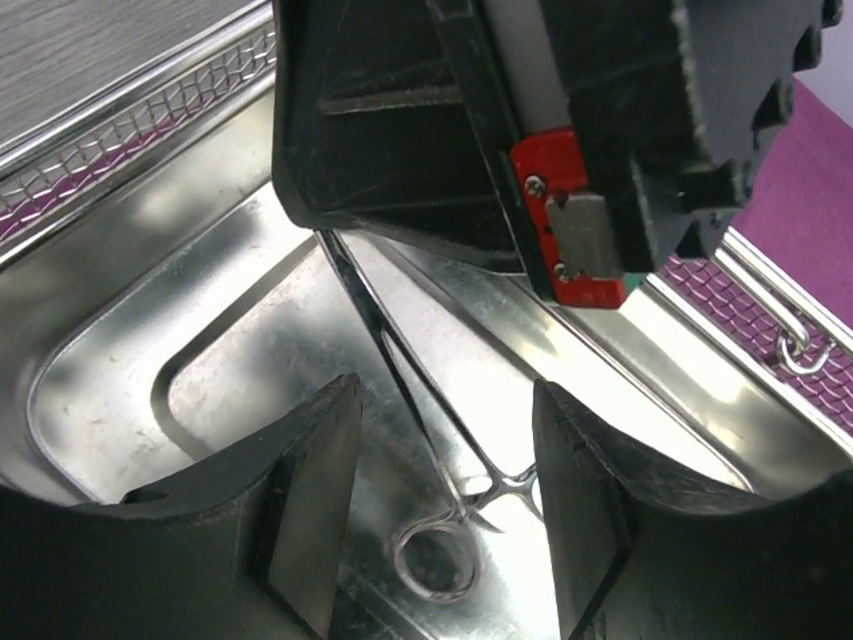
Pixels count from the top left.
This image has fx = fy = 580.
Is the tool tip left of the shiny two-compartment rectangular steel tray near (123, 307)? Return a boolean.
Answer: False
Would a 2 cm advance of the TCP along its approach vector fall short of the shiny two-compartment rectangular steel tray? Return a boolean.
Answer: True
